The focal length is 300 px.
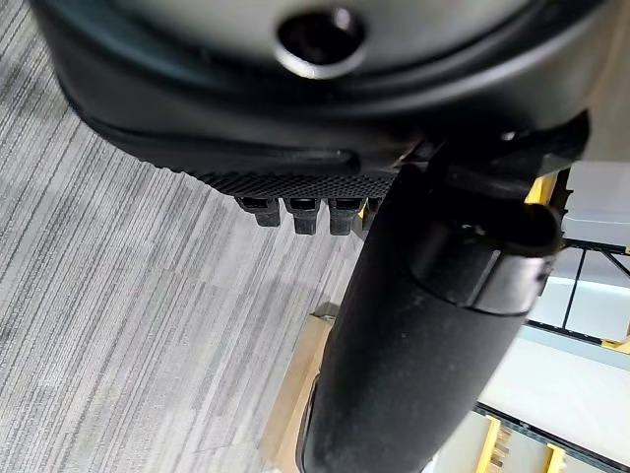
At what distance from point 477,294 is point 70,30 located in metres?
0.093

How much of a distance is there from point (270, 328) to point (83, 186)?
65.2 cm

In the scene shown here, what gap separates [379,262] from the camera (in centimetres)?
8.5

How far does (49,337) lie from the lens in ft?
1.781

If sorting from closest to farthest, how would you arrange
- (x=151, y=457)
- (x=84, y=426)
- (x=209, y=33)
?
(x=209, y=33) → (x=84, y=426) → (x=151, y=457)

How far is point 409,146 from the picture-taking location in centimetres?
6.5

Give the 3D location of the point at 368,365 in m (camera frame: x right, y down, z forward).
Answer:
(0.012, 0.036, 0.093)

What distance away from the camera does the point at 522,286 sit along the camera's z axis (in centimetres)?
7.1

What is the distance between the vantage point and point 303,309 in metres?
1.128

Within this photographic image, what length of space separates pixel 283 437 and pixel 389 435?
1.127m

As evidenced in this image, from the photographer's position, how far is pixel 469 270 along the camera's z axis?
0.072 metres

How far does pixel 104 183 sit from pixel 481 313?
2.234 feet

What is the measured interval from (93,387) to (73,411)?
5.2cm

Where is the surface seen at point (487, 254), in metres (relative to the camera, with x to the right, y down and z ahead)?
(0.036, 0.001, 0.068)

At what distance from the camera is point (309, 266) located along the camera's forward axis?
1098mm

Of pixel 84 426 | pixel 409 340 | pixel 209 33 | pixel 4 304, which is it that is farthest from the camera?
pixel 84 426

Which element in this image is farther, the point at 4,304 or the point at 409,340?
the point at 4,304

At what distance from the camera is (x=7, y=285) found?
483 millimetres

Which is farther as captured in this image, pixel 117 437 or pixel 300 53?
pixel 117 437

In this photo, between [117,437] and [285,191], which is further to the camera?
[117,437]

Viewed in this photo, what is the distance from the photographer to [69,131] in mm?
500

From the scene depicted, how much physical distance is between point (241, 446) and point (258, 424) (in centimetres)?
8.3

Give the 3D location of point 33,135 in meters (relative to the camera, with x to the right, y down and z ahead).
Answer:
(-0.475, -0.183, 0.469)
